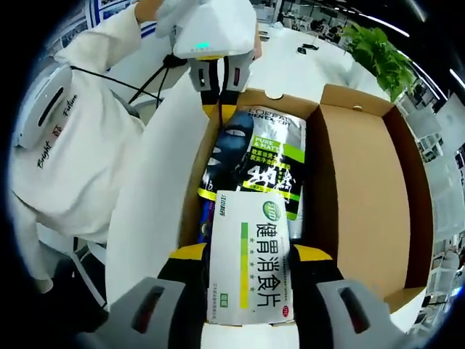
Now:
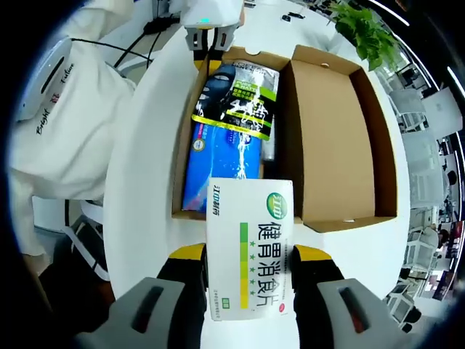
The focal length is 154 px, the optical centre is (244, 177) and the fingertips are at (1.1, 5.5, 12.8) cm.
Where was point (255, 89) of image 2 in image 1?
[278, 149]
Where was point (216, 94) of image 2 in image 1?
[230, 157]
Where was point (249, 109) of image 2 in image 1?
[271, 178]
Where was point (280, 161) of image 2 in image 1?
[309, 241]
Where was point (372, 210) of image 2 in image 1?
[403, 280]
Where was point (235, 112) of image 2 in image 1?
[254, 184]
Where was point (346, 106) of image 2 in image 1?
[382, 156]
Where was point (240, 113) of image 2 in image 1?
[260, 185]
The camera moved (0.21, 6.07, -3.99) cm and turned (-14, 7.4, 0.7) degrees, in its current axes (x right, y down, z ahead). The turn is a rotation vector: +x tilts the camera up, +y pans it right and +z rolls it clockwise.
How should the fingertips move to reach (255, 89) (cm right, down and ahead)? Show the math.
In image 1: (278, 149)
Lens distortion: too large to triangulate
Depth ~ 22.1 cm
Right of the camera ~ 1.7 cm
Down from the camera ~ -14.3 cm
Offset = (right, down, depth) - fingertips = (1.7, -14.3, 22.1) - (1.1, 5.5, 12.8) = (0.6, -19.8, 9.3) cm
Between the fingers? no
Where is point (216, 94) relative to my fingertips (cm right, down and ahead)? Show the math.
In image 1: (230, 157)
Lens distortion: too large to triangulate
Depth ~ 20.6 cm
Right of the camera ~ -4.3 cm
Down from the camera ~ -12.6 cm
Offset = (right, down, depth) - fingertips = (-4.3, -12.6, 20.6) - (1.1, 5.5, 12.8) = (-5.4, -18.1, 7.8) cm
Between the fingers? no
